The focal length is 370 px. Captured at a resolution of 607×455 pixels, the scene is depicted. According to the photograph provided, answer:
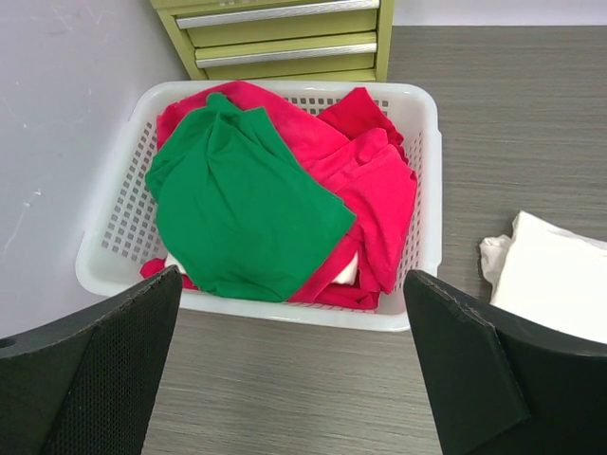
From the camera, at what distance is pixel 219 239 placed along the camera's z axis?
0.377m

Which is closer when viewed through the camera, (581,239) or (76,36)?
(76,36)

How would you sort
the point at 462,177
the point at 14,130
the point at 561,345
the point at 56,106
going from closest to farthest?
the point at 561,345 → the point at 14,130 → the point at 56,106 → the point at 462,177

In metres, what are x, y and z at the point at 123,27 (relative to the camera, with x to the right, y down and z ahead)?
(-0.200, -0.224, 0.407)

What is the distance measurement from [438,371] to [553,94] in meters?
0.535

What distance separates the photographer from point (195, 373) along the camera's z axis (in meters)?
0.410

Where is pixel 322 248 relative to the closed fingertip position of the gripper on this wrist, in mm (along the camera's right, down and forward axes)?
(21, 0, 201)

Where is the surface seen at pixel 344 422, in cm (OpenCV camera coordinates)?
(4.1, 19.5, 37.4)

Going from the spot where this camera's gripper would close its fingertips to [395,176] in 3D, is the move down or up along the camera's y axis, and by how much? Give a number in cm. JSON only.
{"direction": "up", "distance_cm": 7.0}

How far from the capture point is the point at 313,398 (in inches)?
15.20

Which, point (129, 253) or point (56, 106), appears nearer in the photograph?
point (56, 106)

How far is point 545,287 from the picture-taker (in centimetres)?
36.3

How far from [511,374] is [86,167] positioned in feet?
1.361

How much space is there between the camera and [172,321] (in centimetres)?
13.8

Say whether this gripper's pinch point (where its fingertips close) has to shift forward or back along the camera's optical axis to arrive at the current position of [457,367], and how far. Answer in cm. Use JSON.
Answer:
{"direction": "back", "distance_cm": 4.8}

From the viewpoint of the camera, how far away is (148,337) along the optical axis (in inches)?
4.52

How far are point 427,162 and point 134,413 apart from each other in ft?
1.077

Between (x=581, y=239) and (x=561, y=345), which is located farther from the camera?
(x=581, y=239)

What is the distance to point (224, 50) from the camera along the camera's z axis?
485 mm

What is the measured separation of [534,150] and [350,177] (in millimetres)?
270

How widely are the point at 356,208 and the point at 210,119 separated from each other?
18.1 cm

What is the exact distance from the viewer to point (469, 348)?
95 mm

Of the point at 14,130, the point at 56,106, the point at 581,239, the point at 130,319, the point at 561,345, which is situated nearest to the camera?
the point at 561,345

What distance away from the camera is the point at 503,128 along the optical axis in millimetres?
486

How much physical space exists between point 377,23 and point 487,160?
0.218 meters

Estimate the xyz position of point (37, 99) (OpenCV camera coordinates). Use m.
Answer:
(-0.230, -0.113, 0.317)

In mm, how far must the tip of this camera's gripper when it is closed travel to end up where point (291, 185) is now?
209
